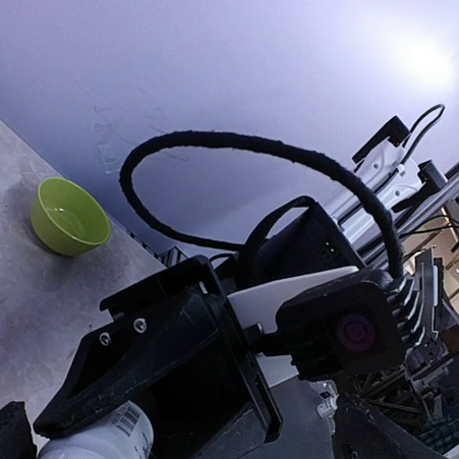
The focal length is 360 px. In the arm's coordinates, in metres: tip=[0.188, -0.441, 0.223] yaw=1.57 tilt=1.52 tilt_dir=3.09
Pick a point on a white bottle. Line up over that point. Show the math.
White bottle: pixel (103, 457)
Going straight down, the gripper lands at: (141, 444)
Error right in the image ≈ -0.016 m
Error up in the image ≈ -0.012 m
Image right, in the arm's axes = (cos(yaw), sin(yaw)) = (cos(1.57), sin(1.57)) = (0.001, 1.000)
Image up, in the arm's axes = (-sin(yaw), cos(yaw)) = (-1.000, 0.001)
Move = error right · image right + error up · image up = -0.016 · (0.001, 1.000) + (-0.012) · (-1.000, 0.001) = (0.012, -0.016) m
New position = tip + move = (0.188, -0.441) + (0.012, -0.016) = (0.200, -0.457) m
Length of the move = √(0.012² + (-0.016)²) = 0.02000 m
Lined up before moving (within 0.02 m)? 0.02000 ≥ 0.02, so no
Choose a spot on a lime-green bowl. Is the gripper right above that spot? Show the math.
Lime-green bowl: pixel (65, 206)
Going straight down, the gripper lands at: (141, 444)
Error right in the image ≈ -0.041 m
Error up in the image ≈ 0.385 m
Image right, in the arm's axes = (cos(yaw), sin(yaw)) = (cos(1.57), sin(1.57)) = (0.001, 1.000)
Image up, in the arm's axes = (-sin(yaw), cos(yaw)) = (-1.000, 0.001)
Move = error right · image right + error up · image up = -0.041 · (0.001, 1.000) + 0.385 · (-1.000, 0.001) = (-0.385, -0.041) m
New position = tip + move = (0.188, -0.441) + (-0.385, -0.041) = (-0.197, -0.482) m
Length of the move = √((-0.385)² + (-0.041)²) = 0.387 m
Lined up (within 0.02 m)? 0.387 ≥ 0.02, so no
